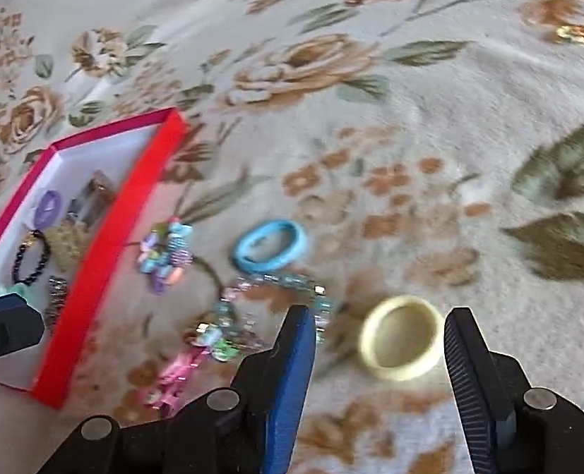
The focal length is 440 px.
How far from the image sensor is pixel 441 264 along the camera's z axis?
0.189 metres

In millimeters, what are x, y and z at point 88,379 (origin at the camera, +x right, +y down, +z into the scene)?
(-132, 91, 245)

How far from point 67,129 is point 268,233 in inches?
18.89

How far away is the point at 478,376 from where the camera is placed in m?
0.081

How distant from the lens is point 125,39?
0.580m

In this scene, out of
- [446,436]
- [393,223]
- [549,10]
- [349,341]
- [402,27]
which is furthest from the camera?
[402,27]

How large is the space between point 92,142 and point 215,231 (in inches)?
10.46

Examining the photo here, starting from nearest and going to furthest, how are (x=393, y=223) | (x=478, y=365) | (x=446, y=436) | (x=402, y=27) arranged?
(x=478, y=365)
(x=446, y=436)
(x=393, y=223)
(x=402, y=27)

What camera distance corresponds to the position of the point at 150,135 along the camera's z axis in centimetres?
41.8

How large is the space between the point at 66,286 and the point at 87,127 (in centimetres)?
31.6

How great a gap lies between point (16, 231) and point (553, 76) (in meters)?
0.527

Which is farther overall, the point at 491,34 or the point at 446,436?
the point at 491,34

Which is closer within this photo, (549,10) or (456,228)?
(456,228)

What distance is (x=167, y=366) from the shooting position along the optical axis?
0.218m

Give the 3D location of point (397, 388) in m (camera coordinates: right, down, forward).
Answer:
(0.039, 0.060, 0.158)

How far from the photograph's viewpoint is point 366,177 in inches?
9.84

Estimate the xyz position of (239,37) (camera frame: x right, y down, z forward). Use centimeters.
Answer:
(-7.0, -23.4, 47.7)

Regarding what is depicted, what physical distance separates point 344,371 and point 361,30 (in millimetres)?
317

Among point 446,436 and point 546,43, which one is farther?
point 546,43

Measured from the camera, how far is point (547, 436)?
61 millimetres

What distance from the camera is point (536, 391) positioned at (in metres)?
0.073

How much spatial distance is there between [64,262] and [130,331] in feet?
0.395

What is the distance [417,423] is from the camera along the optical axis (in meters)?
0.144
